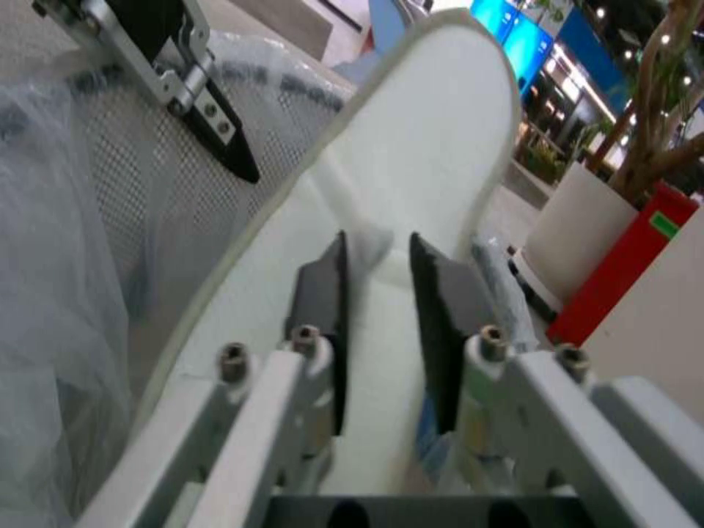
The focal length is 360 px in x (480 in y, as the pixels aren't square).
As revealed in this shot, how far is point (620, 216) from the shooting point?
1321 mm

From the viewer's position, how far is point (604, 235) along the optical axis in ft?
4.461

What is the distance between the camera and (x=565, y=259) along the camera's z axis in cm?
145.7

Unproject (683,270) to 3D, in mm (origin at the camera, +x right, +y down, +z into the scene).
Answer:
(952, 14, 994)

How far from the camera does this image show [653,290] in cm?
104.5

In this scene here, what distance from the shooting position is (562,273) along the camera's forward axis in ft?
4.822

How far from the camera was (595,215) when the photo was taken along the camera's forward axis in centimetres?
136.8

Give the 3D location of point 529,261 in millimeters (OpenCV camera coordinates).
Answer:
(802, -9, 1586)

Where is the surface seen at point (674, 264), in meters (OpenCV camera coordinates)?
(0.943, 0.001, 1.013)

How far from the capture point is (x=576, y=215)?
4.666 ft

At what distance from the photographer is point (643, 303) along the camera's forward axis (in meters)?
1.061

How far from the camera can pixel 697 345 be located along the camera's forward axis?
0.953 m
